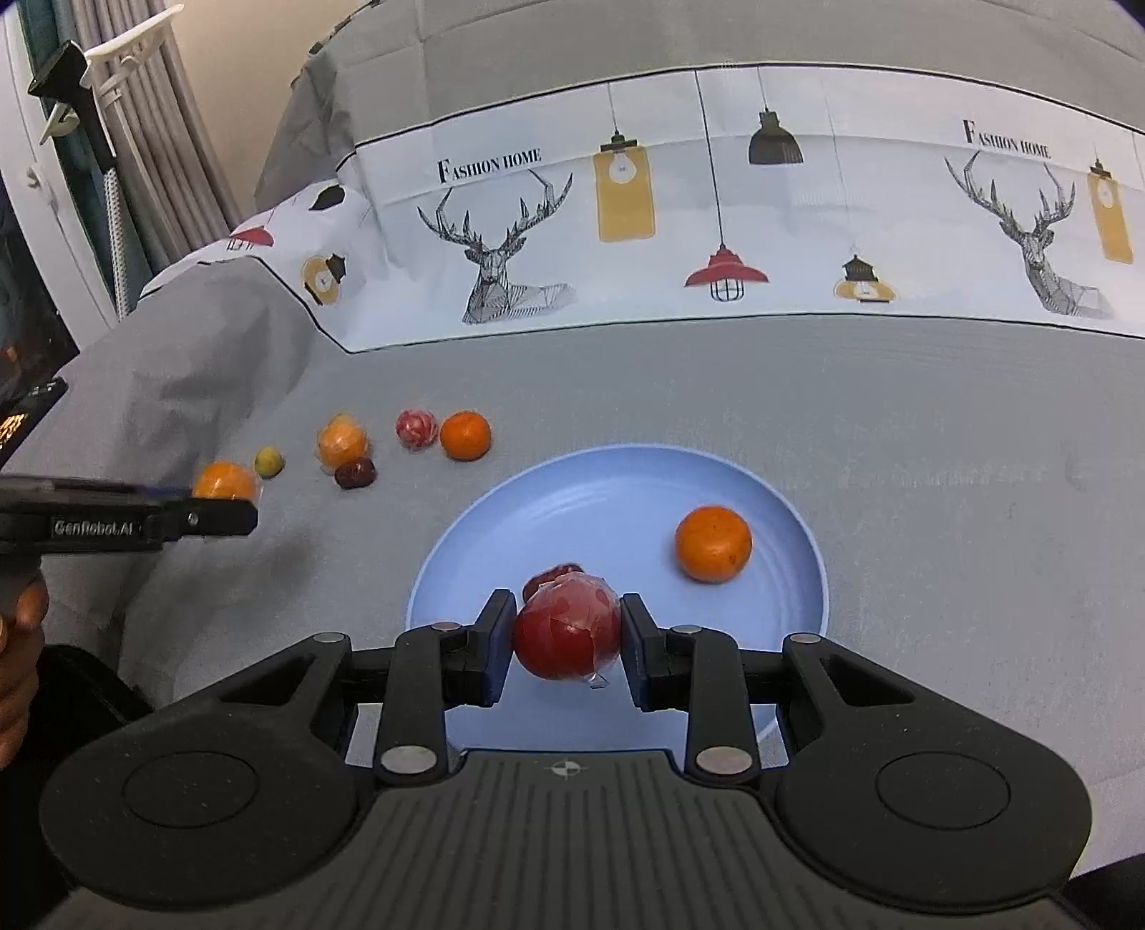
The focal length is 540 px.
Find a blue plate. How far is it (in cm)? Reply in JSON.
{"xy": [606, 508], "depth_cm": 30.7}
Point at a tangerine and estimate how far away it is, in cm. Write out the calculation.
Position in the image: (713, 537)
Endpoints: (675, 544), (752, 544)
Apparent size = 752 - 675 = 77 px
True size ≈ 3.8 cm
Distance from the camera = focal length * true size / apparent size = 540 * 3.8 / 77 = 26.6 cm
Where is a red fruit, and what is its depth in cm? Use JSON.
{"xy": [566, 634], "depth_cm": 12.7}
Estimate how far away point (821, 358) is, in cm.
37.7
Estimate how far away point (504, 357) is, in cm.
47.9
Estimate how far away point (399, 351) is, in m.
0.54
